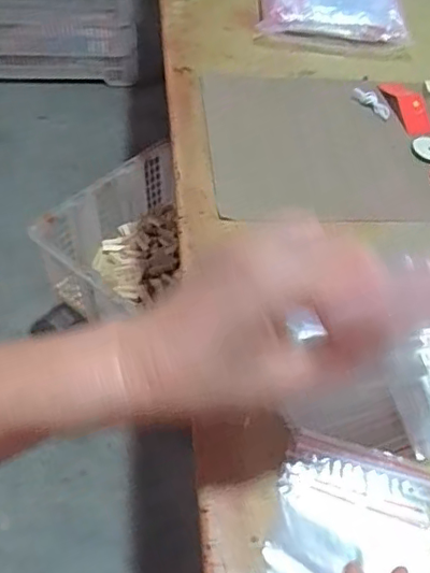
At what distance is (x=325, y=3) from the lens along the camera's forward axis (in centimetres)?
68.1

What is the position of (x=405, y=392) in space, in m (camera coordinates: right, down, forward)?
(0.120, 0.067, 0.379)

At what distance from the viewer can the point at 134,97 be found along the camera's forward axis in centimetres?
190.1

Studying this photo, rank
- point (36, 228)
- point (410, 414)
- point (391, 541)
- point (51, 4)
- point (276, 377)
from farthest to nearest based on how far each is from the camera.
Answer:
point (51, 4)
point (36, 228)
point (410, 414)
point (391, 541)
point (276, 377)

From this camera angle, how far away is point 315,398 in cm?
37.7

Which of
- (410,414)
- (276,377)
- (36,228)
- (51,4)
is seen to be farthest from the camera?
(51,4)

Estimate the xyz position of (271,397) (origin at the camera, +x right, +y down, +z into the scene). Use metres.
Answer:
(0.026, 0.050, 0.275)

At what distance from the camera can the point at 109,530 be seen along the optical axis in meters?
1.051

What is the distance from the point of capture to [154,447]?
110.4cm

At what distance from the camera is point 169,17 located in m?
0.690

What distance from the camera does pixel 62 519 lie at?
105.8 cm

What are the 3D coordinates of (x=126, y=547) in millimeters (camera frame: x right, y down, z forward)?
(-149, 439, 1034)

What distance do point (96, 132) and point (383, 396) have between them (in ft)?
5.466

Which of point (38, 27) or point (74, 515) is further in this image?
point (38, 27)

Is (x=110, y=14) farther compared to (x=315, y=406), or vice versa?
(x=110, y=14)

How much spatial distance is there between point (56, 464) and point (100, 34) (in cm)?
141.8

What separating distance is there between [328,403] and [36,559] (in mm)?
833

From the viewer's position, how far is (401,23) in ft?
2.258

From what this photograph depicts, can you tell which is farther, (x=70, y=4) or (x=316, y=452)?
(x=70, y=4)

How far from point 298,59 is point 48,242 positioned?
0.570 m

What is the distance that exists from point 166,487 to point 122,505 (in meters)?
0.081

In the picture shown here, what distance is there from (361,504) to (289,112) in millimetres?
416

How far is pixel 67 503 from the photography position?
3.515 feet
